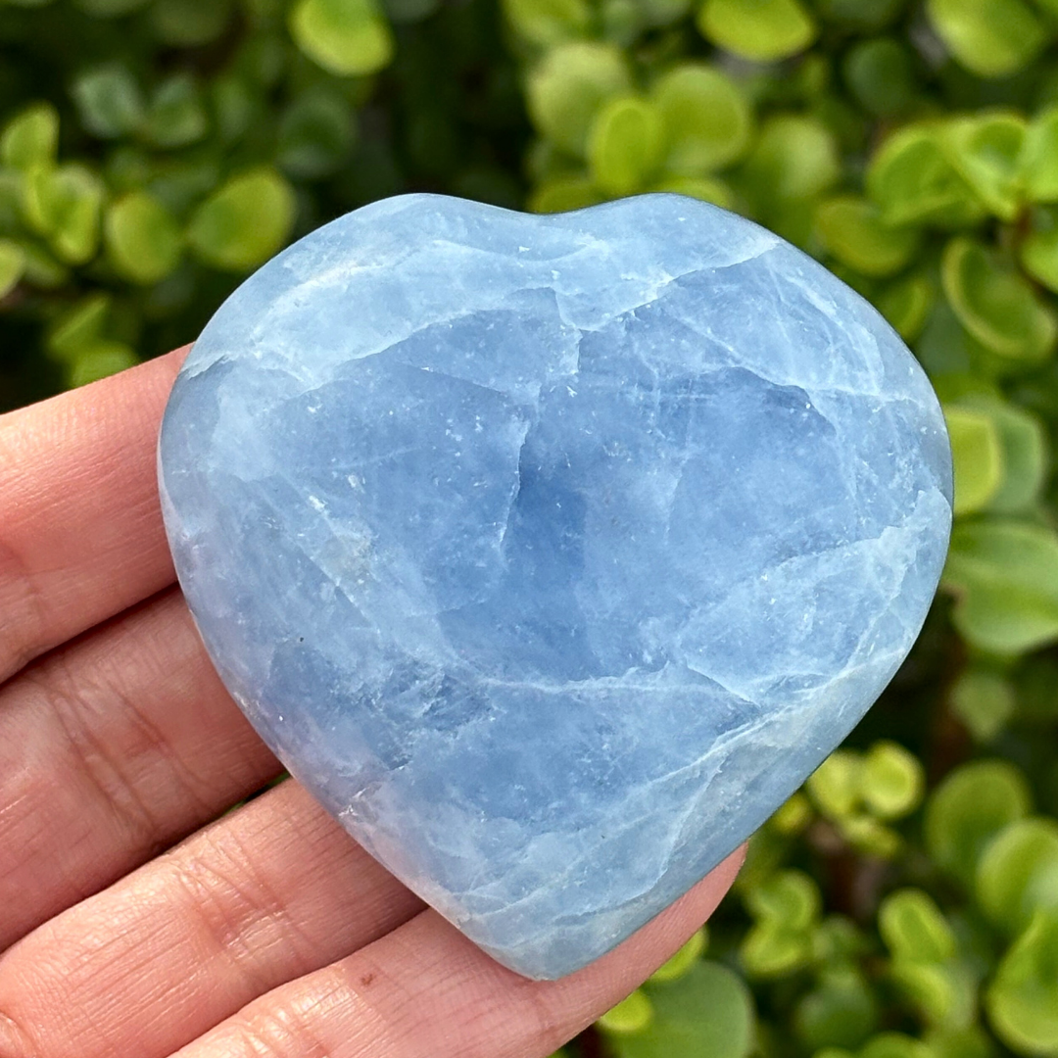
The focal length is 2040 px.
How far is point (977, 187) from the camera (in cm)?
19.0
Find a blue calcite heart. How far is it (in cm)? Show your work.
Pixel: (552, 544)
Edge pixels: (166, 480), (927, 602)
Size in the image = √((927 - 166)² + (602 - 480)²) = 771 px
Physical size ≈ 6.6 cm
Depth = focal length · physical size / size in the image = 2040 · 6.6 / 771 = 17.5 cm
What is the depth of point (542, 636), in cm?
17.2
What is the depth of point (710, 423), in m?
0.17
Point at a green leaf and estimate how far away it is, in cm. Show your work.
Pixel: (973, 814)
Edge pixels: (937, 863), (1009, 764)
Size in the image = √((1009 - 937)² + (863 - 764)²) = 122 px
Physical size ≈ 1.3 cm
Depth = focal length · physical size / size in the image = 2040 · 1.3 / 122 = 21.7 cm
